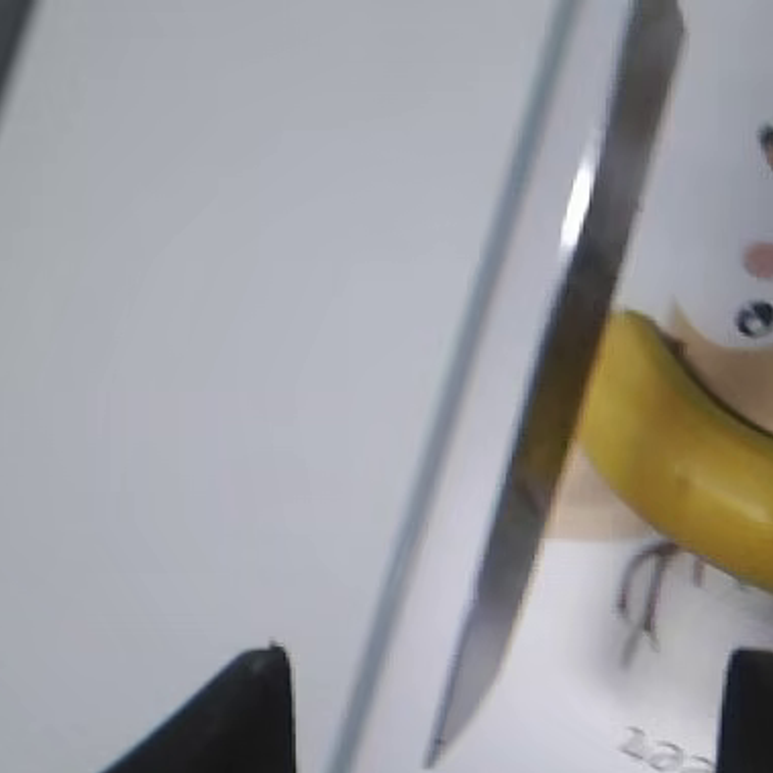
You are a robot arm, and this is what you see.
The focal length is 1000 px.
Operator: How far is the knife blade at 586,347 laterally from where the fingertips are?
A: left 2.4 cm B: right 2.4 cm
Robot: B
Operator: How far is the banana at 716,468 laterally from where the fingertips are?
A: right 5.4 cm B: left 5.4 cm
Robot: A
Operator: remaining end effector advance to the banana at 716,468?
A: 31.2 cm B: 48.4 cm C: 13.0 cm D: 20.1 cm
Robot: C
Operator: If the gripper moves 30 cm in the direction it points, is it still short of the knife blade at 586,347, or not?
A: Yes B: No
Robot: B
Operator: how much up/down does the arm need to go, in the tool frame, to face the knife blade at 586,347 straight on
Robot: Up 0.6 cm.
